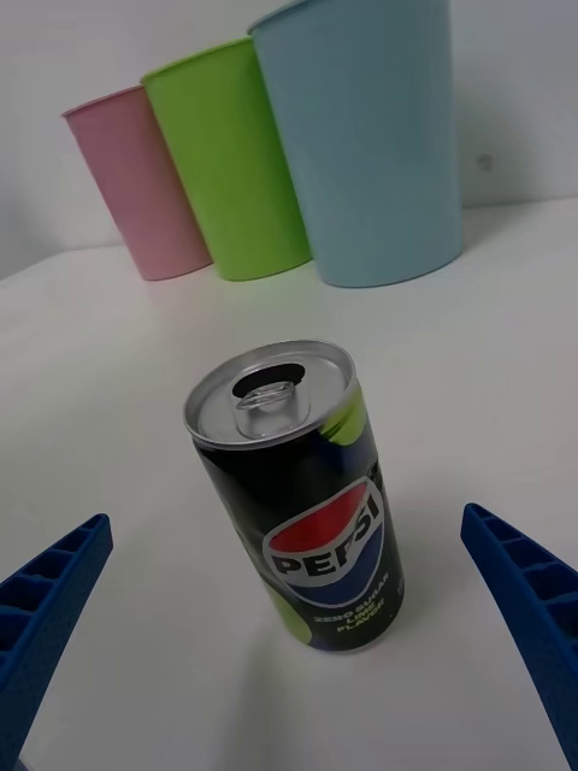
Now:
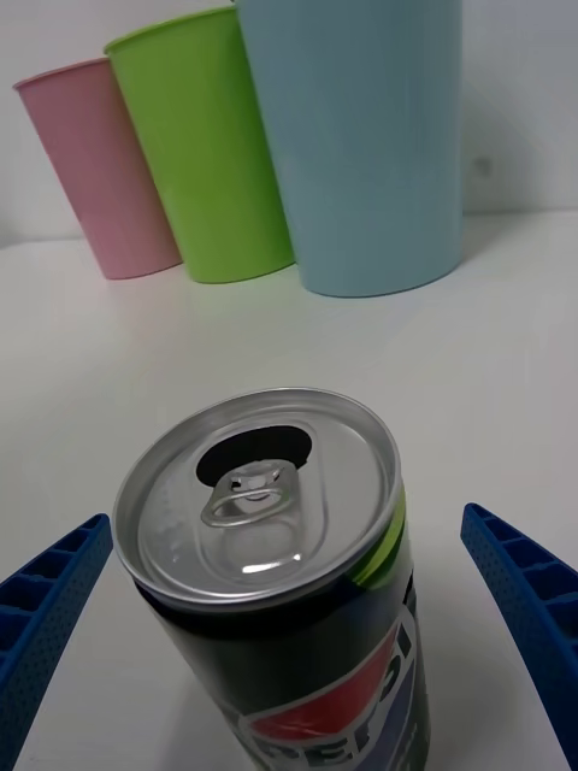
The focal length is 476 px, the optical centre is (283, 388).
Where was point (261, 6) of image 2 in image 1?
[274, 42]
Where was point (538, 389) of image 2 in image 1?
[515, 356]
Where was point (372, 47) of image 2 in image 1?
[370, 71]
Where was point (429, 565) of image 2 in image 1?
[413, 489]
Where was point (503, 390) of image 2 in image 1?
[486, 358]
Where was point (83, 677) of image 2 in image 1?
[152, 574]
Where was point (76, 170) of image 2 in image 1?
[116, 185]
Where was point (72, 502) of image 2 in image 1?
[132, 460]
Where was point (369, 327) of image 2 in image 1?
[376, 312]
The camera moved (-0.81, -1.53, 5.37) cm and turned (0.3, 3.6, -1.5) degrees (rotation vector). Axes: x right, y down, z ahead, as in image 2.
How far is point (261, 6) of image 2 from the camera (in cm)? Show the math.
Same point in image 1: (274, 42)
Lens distortion: too large to triangulate
Depth ≈ 29.8 cm
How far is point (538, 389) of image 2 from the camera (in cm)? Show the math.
Same point in image 1: (515, 356)
Lens distortion: small
Without the rotation = (515, 356) rotated by (-0.3, -3.6, 1.5) degrees = (480, 365)
Shift in x = 480 − 538 = -58 px
Pixels from centre = 480 − 283 = 197 px
Depth = (focal length × move right − pixels from centre × move ahead) ÷ shift = (476 × (-0.81) − 197 × 5.37) ÷ (-58) = (-385.56 − 1057.89) ÷ (-58) = -1443.45 ÷ (-58) = 24.9 cm
